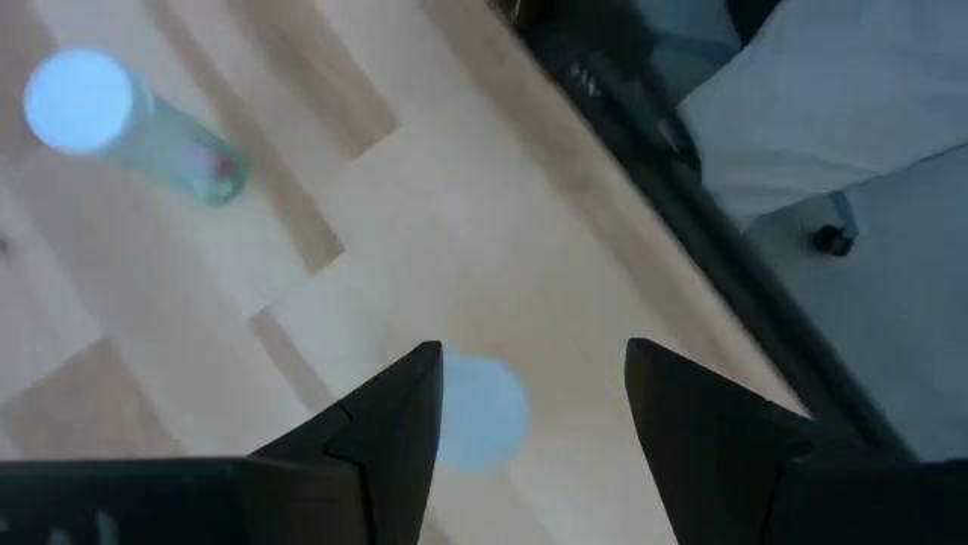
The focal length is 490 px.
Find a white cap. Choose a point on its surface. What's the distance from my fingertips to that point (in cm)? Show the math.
Where the fingertips would meet: pixel (534, 362), depth ≈ 11.0 cm
White cap: pixel (82, 96), depth ≈ 11.8 cm
Ahead = object depth - fingertip depth = 11.8 - 11.0 = 0.8 cm
Right of the fingertips ≈ -10.9 cm
Down from the fingertips ≈ -6.3 cm
Total distance = sqrt(ahead^2 + right^2 + down^2) = sqrt(0.8^2 + (-10.9)^2 + (-6.3)^2) = 12.6 cm
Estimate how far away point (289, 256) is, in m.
0.177
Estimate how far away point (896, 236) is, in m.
0.174
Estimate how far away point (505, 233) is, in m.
0.177
